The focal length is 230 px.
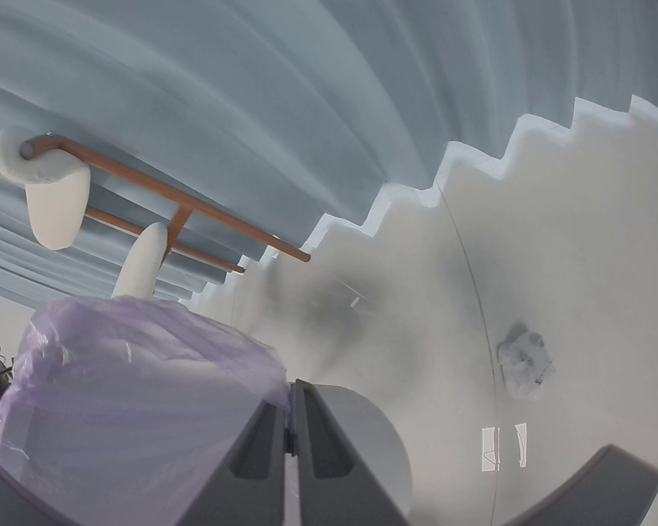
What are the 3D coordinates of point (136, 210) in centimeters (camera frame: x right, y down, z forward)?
(-57.8, -16.8, 53.9)

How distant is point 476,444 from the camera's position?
30.6 cm

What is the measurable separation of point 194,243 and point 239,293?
26.9 cm

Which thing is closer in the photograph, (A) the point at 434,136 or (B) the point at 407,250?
(A) the point at 434,136

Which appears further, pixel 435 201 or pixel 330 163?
pixel 435 201

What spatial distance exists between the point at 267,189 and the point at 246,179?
0.06m

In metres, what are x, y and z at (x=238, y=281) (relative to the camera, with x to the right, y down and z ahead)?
(-0.373, 0.077, 0.893)

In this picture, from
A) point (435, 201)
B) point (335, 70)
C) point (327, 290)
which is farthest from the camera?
point (327, 290)

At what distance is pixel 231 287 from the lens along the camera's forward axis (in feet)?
2.97

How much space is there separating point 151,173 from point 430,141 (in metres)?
0.58

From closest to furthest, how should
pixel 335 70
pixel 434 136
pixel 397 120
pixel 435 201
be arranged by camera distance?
pixel 335 70, pixel 397 120, pixel 434 136, pixel 435 201

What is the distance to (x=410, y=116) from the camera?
1.187 ft

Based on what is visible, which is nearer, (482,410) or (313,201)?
(482,410)

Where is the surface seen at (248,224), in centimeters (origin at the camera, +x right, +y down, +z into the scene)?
(-19.5, -9.7, 53.5)

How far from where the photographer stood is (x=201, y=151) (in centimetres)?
41.0

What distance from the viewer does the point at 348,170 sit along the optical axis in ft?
1.61

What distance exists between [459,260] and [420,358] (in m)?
0.21

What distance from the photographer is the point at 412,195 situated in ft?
1.87

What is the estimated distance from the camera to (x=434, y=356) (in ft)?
1.37

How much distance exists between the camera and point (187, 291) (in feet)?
3.32

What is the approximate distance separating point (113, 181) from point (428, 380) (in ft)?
2.80

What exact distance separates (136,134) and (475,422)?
830 millimetres

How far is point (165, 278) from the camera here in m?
0.81
